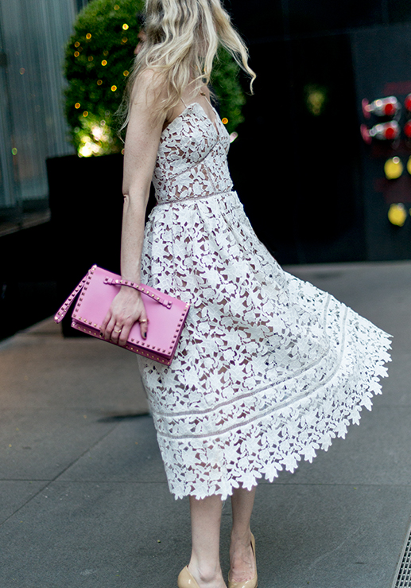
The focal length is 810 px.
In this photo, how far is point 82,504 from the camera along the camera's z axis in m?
3.44

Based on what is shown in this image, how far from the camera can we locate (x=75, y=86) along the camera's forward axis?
5210 millimetres

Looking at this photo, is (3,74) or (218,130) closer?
(218,130)

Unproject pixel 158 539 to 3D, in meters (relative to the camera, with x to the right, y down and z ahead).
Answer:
(-0.18, 0.93, 3.08)

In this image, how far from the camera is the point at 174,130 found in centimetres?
233

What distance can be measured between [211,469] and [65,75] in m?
3.64

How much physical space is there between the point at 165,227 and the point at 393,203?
5.80m

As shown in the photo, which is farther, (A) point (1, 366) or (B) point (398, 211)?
(B) point (398, 211)

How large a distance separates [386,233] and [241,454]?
5.87m

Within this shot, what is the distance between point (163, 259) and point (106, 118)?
10.0ft

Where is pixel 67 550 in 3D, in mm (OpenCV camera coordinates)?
(-516, 955, 3051)

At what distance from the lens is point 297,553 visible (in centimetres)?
291

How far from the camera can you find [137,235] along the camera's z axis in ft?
7.65

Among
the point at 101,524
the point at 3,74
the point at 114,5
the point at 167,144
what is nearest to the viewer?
the point at 167,144

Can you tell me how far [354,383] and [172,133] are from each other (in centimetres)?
96

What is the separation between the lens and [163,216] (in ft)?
7.93

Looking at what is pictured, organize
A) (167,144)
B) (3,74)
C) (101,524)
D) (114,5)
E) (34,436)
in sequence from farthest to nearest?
(3,74)
(114,5)
(34,436)
(101,524)
(167,144)

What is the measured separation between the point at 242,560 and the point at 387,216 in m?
5.72

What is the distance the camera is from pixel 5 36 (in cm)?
675

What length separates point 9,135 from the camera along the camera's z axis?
6.78m

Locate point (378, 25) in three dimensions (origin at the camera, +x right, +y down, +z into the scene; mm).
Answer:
(1619, -2510, 7566)

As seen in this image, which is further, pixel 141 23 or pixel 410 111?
pixel 410 111

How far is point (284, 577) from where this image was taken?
108 inches
